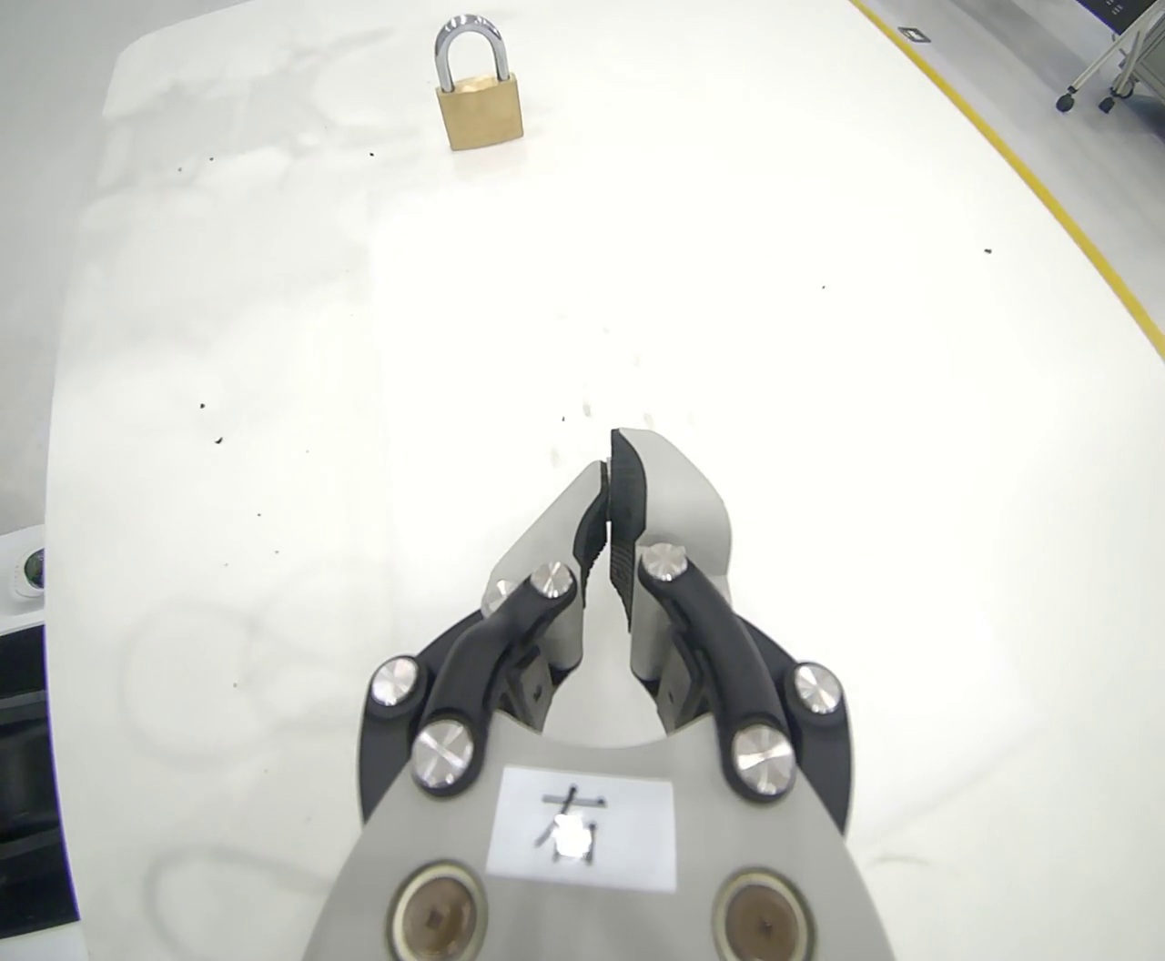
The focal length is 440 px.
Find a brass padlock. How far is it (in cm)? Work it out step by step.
Location: (479, 108)
Edges: (439, 89), (510, 72)
Apparent size = √((510 - 439)² + (89 - 72)²) = 73 px
Actual size ≈ 4.0 cm
Distance from the camera = focal length × actual size / apparent size = 440 × 4.0 / 73 = 24.1 cm
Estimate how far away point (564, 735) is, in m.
0.154
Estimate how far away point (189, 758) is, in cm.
14.9
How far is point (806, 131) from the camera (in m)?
0.269
